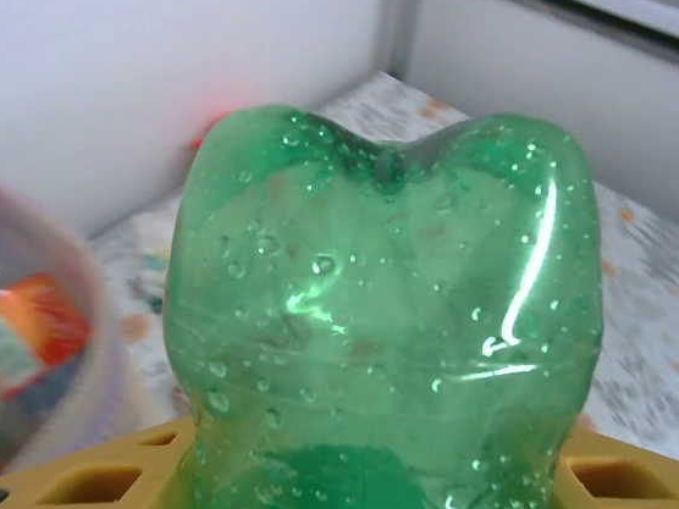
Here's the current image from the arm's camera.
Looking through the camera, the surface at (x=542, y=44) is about 790 millimeters away.
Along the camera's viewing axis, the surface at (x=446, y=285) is 66 millimeters out.
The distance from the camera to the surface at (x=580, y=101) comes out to 800 millimeters.
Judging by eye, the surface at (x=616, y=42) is 716 millimeters from the camera.
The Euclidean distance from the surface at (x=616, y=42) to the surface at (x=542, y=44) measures 112 millimeters.
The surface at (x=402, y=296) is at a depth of 65 millimeters.
